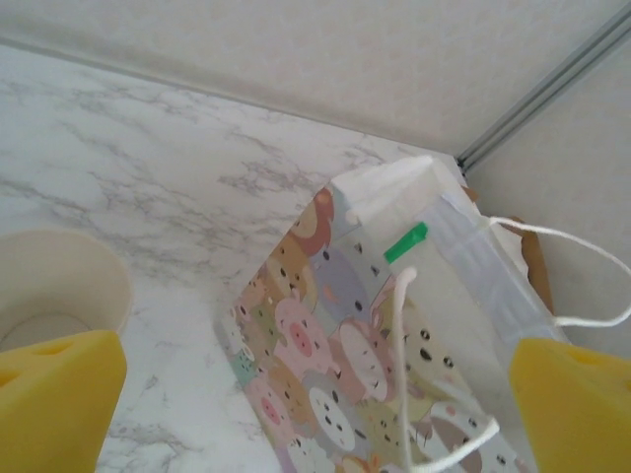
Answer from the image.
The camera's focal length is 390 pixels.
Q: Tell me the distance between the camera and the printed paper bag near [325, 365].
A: It's roughly 27.2 cm from the lens.
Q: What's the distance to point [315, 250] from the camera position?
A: 24.8 cm.
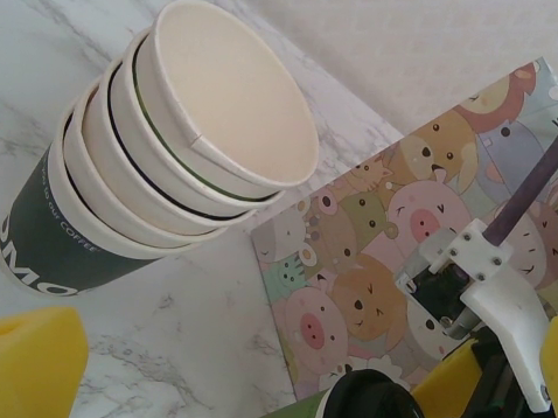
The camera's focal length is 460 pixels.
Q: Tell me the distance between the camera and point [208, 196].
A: It's roughly 17.1 cm from the lens.
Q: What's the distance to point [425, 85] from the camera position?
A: 75.7 cm.
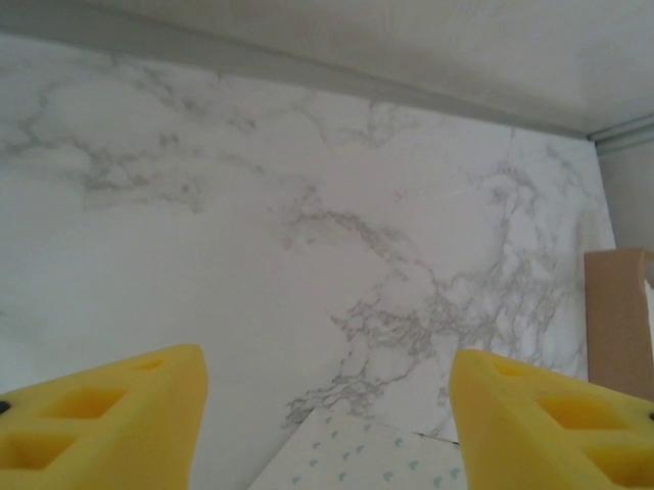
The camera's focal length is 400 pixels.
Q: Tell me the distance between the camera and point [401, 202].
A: It's roughly 26.3 cm from the lens.
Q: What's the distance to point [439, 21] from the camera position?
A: 22.9 cm.
